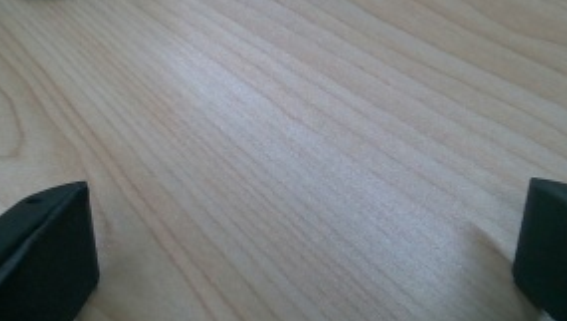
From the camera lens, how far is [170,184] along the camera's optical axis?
0.103 metres

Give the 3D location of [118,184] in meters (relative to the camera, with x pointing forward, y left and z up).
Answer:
(0.103, 0.040, -0.006)

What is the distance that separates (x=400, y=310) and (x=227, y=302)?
0.037m

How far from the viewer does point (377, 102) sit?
0.117 meters

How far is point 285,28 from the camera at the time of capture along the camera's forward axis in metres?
0.128

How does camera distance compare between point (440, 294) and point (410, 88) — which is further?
point (410, 88)

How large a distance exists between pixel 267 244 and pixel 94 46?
0.252 ft

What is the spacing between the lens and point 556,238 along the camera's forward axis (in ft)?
0.245

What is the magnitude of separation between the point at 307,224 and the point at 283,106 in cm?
3.3

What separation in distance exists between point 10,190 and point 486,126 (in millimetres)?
120

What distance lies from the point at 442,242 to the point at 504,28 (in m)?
0.071

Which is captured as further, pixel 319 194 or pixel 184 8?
pixel 184 8

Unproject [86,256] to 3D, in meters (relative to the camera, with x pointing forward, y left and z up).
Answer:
(0.077, 0.036, -0.018)

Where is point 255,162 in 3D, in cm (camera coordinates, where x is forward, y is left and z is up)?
(10.7, 0.7, -0.1)

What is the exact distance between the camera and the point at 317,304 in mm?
92

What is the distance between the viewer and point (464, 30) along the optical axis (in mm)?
130

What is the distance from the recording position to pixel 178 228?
9.9cm

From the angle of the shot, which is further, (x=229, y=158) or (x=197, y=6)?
(x=197, y=6)

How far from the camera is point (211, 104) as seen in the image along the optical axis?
115 millimetres

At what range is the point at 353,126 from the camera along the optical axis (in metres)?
0.113

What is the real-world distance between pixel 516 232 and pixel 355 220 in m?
0.037
